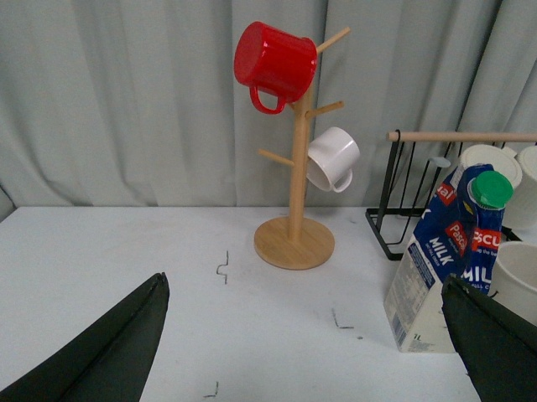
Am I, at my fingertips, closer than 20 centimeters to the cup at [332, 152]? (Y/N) N.
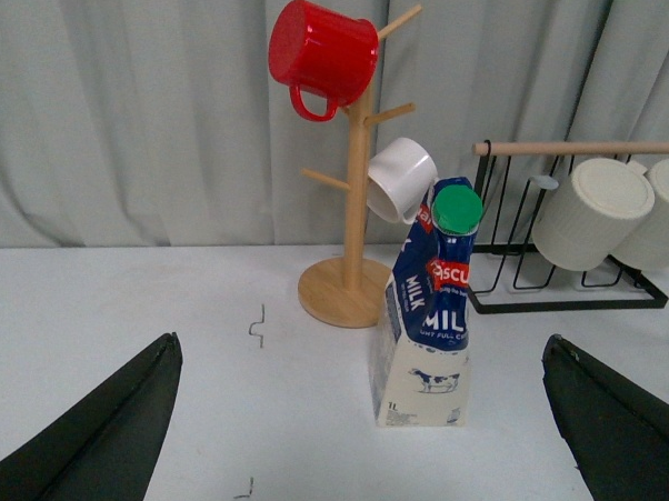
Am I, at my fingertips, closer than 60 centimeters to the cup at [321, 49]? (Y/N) Y.
